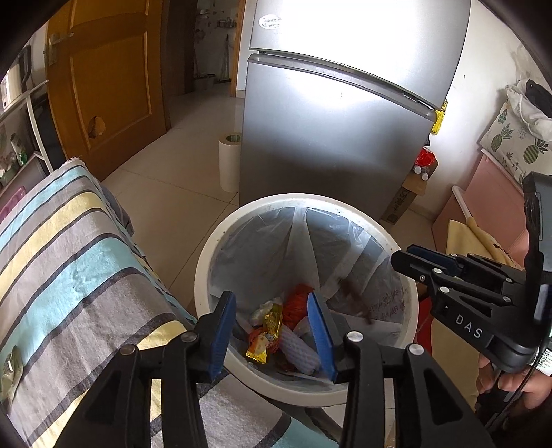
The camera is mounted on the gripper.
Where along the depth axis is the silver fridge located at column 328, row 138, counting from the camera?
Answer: 47.2 cm
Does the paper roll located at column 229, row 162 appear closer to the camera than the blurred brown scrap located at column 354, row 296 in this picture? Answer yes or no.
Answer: no
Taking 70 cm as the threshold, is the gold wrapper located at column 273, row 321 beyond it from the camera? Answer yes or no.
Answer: no
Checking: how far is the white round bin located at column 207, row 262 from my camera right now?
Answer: 19.6 cm
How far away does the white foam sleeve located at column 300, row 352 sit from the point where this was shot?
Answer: 26.3 cm
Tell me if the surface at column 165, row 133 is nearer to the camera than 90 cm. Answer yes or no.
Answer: no
